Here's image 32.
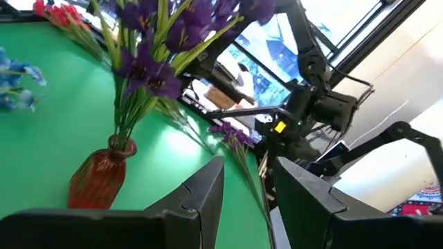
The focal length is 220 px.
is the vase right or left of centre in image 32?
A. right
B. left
B
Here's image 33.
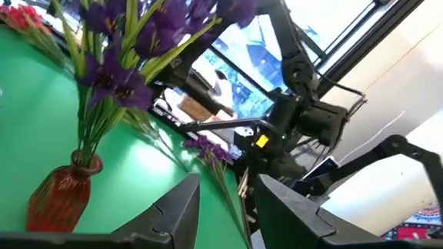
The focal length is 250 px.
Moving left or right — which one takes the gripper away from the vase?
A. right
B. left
A
